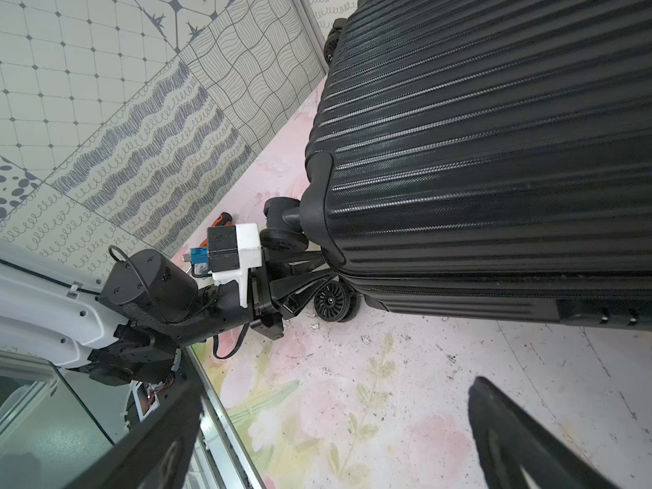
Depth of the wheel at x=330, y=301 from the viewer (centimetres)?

I'd estimate 40.0 cm.

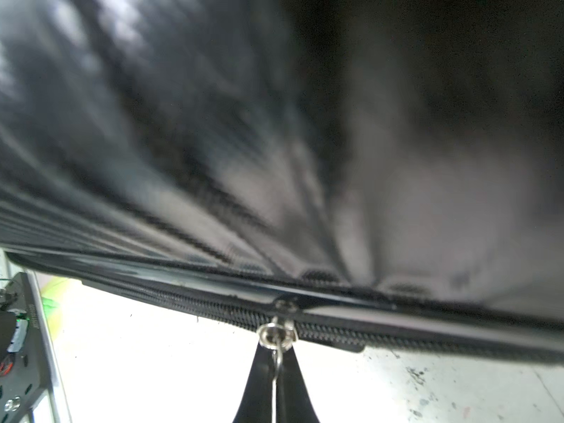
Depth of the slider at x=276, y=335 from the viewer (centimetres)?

I'd estimate 8.9 cm.

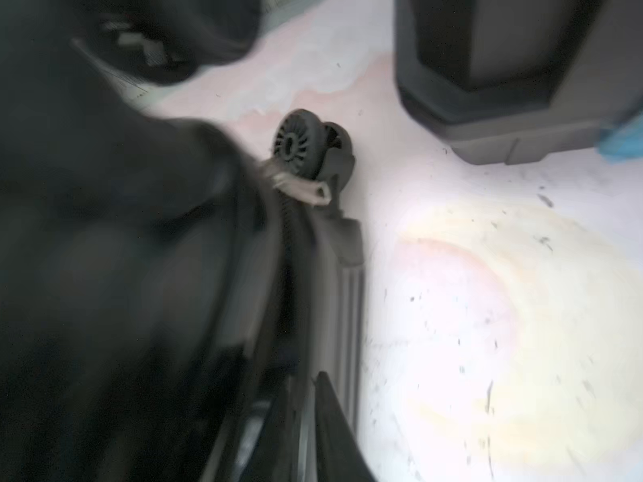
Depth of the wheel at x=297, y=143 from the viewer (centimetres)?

I'd estimate 18.0 cm.

